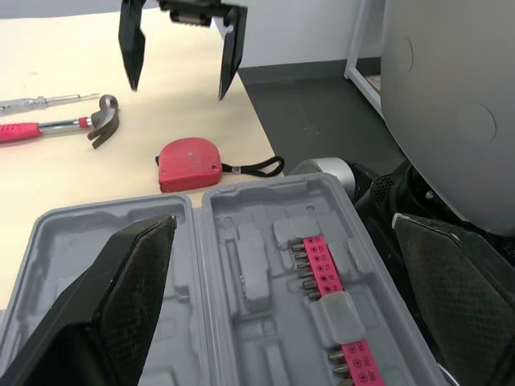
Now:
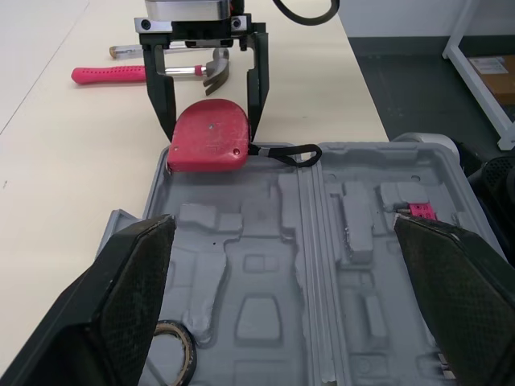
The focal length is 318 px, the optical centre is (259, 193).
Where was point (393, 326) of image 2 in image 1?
[296, 374]
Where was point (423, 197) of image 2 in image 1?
[315, 229]
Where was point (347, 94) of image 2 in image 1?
[240, 131]
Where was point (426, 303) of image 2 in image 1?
on the gripper
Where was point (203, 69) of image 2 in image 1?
[88, 121]
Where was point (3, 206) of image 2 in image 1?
out of view
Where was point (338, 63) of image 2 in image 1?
[230, 100]
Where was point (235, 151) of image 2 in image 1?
moved
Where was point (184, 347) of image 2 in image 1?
out of view
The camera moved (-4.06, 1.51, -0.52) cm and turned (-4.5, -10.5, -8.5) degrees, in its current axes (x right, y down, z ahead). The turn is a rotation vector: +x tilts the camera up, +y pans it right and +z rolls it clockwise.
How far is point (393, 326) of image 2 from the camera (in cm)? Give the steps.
In image 1: (296, 374)
Lens distortion: small
Without the rotation = (296, 374) rotated by (4.5, 10.5, 8.5) degrees = (328, 355)
Parallax in x = 328 - 393 = -65 px
Pixels from centre = 328 - 259 = 69 px
Depth = (focal length * move right - pixels from centre * move ahead) / parallax = (318 * (-4.06) - 69 * (-0.52)) / (-65) = (-1291.08 - (-35.88)) / (-65) = -1255.2 / (-65) = 19.3 cm
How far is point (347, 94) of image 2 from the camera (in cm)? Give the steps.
In image 1: (240, 131)
Lens distortion: small
Without the rotation = (240, 131) rotated by (4.5, 10.5, 8.5) degrees = (310, 106)
Parallax in x = 310 - 347 = -37 px
Pixels from centre = 310 - 259 = 51 px
Depth = (focal length * move right - pixels from centre * move ahead) / parallax = (318 * (-4.06) - 51 * (-0.52)) / (-37) = (-1291.08 - (-26.52)) / (-37) = -1264.56 / (-37) = 34.2 cm
